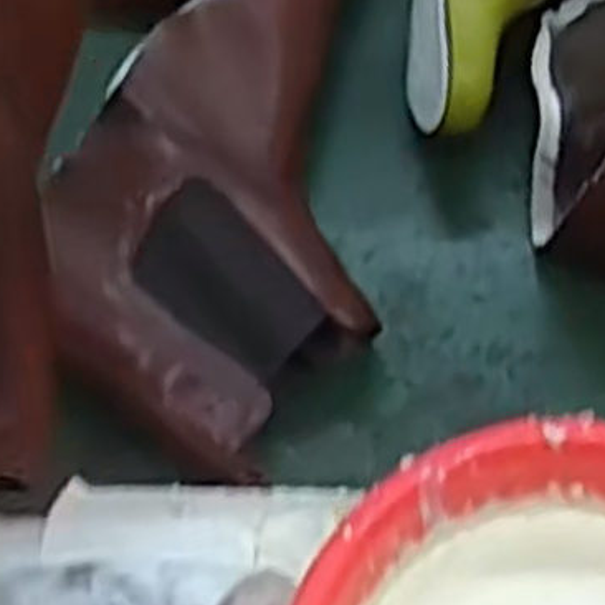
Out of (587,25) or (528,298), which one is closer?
(528,298)

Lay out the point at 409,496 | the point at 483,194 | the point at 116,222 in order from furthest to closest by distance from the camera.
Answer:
the point at 483,194 > the point at 116,222 > the point at 409,496

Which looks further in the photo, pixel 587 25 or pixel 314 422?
pixel 587 25

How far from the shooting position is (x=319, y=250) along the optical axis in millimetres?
581

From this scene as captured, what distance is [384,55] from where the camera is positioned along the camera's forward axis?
26.94 inches

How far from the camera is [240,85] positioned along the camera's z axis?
1.979 feet

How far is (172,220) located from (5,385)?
0.190m

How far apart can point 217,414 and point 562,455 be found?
170mm

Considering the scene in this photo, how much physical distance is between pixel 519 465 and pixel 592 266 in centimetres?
18.8

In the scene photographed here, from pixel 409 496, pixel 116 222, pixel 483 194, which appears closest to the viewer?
pixel 409 496

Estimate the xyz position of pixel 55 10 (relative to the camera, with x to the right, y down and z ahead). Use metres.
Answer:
(-0.084, -0.099, 0.420)

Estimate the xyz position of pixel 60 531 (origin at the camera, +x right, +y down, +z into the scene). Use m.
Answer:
(-0.095, 0.090, 0.508)

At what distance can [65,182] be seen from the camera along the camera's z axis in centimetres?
56.3

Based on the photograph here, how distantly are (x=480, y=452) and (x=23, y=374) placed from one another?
0.515ft

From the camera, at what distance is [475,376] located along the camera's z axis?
1.885 ft

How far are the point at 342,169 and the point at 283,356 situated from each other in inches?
5.68

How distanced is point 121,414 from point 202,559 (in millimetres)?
86

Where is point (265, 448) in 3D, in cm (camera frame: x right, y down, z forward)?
(-1.6, 6.5, 56.5)

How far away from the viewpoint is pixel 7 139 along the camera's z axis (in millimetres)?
373

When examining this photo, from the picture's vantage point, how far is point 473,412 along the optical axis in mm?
567

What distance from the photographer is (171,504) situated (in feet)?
1.699

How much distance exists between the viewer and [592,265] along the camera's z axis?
598 millimetres

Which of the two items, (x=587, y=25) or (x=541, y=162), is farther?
(x=587, y=25)
